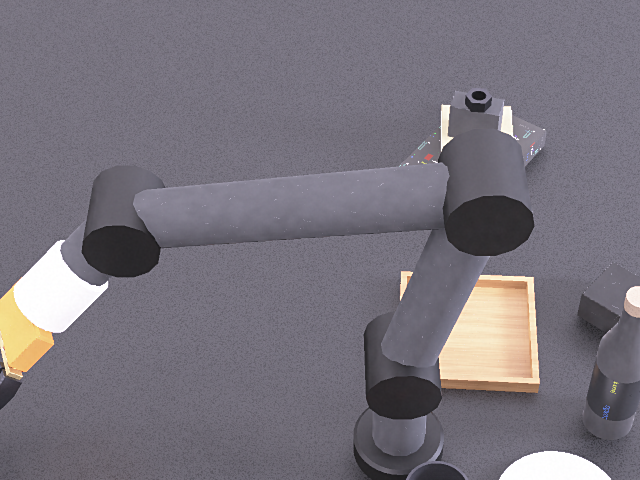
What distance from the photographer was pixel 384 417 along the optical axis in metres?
1.346

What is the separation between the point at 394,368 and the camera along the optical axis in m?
1.265

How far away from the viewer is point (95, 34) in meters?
2.002

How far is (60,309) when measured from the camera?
4.196 feet

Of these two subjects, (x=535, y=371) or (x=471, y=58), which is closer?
(x=535, y=371)

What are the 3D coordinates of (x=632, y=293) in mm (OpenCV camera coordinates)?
(337, 58, 1298)

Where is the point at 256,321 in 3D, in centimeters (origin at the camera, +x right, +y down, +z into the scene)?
(-8.3, 10.7, 157.9)

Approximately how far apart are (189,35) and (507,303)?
74.9cm

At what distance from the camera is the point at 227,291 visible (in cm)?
161.5

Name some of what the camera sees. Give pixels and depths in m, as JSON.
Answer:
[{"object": "nut", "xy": [478, 100], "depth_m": 1.669}]

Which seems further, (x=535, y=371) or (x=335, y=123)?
(x=335, y=123)

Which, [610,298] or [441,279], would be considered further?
[610,298]

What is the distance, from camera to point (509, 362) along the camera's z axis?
4.991 ft

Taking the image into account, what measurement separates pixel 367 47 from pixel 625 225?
21.14 inches

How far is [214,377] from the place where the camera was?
4.981 ft

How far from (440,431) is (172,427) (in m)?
0.326

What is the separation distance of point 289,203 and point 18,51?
974 mm

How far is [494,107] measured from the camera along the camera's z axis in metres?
1.684
